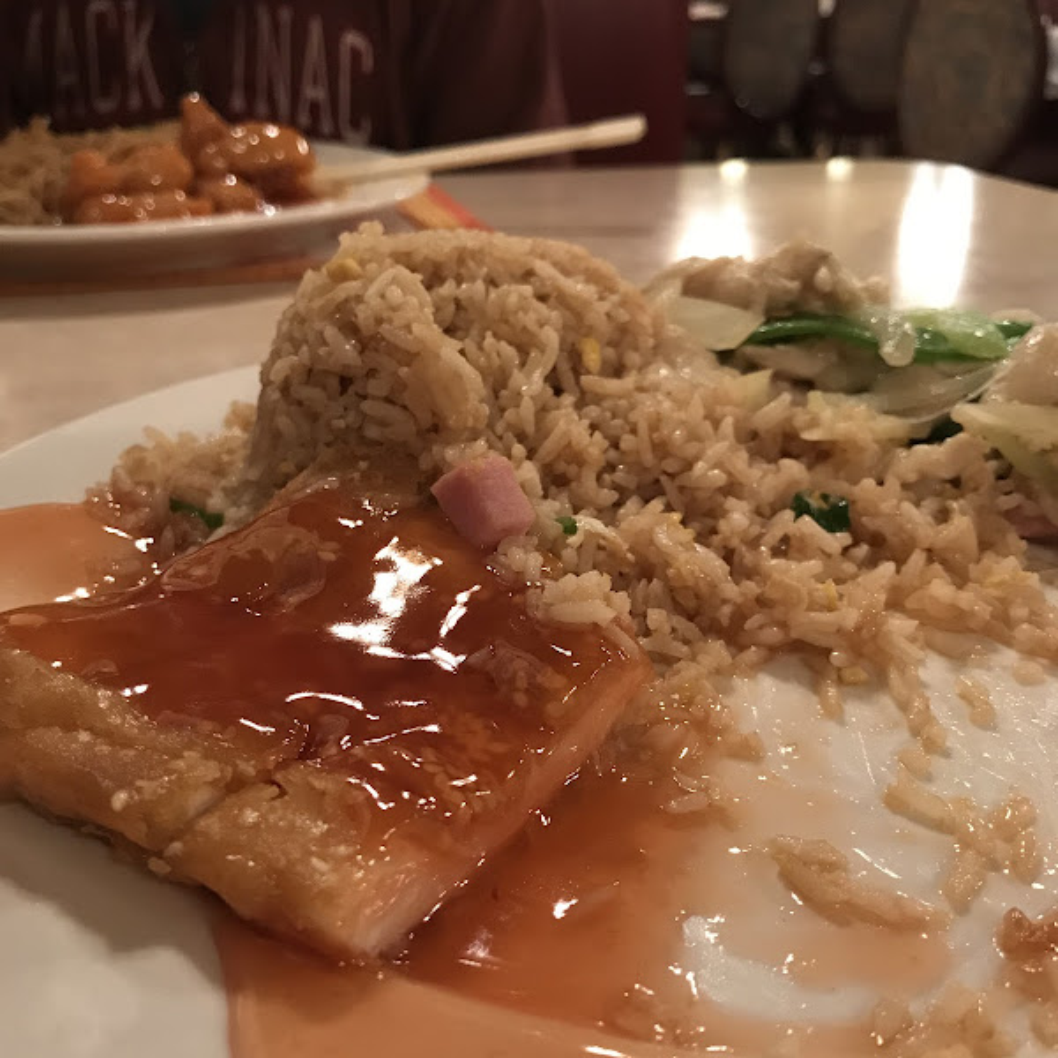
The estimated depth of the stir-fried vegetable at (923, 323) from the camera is 47.9 cm.
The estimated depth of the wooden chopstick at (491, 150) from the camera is 70.7 cm.
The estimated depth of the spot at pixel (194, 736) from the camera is 34.0 cm.
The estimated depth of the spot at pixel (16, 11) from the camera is 90.1 cm.
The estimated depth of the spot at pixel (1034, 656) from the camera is 40.0 cm.
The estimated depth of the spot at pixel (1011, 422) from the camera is 44.5 cm.
